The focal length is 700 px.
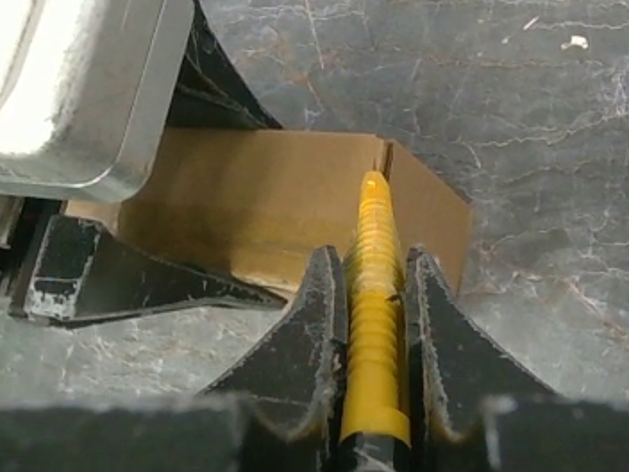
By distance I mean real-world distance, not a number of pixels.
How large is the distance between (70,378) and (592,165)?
282 millimetres

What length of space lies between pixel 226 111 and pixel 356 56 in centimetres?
12.0

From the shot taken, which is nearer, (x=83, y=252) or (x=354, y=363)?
(x=354, y=363)

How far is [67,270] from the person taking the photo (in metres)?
0.154

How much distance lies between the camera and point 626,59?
0.269 m

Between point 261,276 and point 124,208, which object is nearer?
point 261,276

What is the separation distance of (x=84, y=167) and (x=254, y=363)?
0.136 feet

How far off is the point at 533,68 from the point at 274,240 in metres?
0.143

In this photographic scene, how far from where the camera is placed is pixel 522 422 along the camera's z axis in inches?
1.48

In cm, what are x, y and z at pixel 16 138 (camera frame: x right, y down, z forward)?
(-4.1, -1.4, 10.2)

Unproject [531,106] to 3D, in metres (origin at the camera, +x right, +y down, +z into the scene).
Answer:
(0.092, -0.055, 0.286)

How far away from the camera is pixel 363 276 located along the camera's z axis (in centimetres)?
13.2

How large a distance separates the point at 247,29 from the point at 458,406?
321 mm

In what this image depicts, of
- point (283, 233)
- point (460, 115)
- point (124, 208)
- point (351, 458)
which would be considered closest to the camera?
point (351, 458)

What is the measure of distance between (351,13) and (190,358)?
18.5 centimetres

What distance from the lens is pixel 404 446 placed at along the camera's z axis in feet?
0.291

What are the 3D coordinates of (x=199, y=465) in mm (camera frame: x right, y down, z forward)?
(-6, 12, 38)

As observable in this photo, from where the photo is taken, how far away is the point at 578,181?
0.272 meters

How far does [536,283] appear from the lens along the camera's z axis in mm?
274

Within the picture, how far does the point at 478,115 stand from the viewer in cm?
29.7

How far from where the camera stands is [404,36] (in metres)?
0.320

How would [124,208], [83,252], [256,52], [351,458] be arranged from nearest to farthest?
[351,458] < [83,252] < [124,208] < [256,52]
